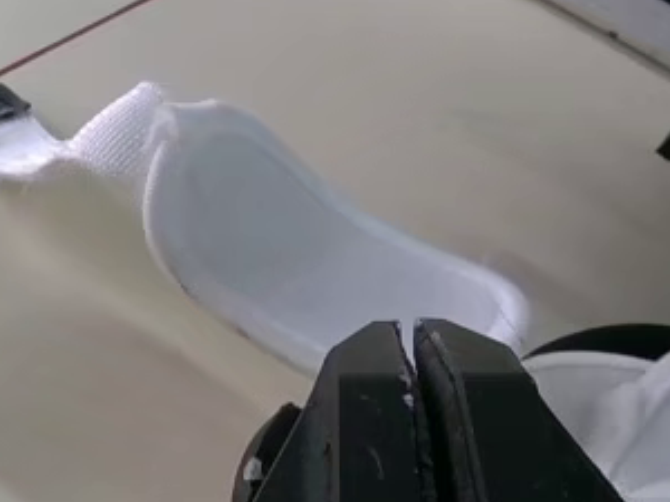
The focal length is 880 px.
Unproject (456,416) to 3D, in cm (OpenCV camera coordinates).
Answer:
(1.0, 1.3, 7.1)

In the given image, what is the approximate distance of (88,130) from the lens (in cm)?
16.3

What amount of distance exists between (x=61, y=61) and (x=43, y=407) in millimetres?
120

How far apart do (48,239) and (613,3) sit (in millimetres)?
267

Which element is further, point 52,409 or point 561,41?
point 561,41

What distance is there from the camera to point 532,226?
0.274 metres

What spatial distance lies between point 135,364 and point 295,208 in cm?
6.1

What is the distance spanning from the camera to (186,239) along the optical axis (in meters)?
0.152

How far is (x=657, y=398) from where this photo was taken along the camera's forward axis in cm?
13.1

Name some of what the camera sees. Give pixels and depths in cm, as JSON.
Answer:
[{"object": "loose strap", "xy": [280, 228], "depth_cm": 16.2}]

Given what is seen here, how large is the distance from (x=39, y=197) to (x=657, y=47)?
0.271m

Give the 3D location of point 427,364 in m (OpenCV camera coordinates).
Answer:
(0.008, 0.010, 0.079)

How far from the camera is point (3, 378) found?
0.187 m

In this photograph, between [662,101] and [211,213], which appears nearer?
[211,213]

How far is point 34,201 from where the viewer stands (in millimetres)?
223

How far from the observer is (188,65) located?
0.914 feet

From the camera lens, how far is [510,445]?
6.8 cm
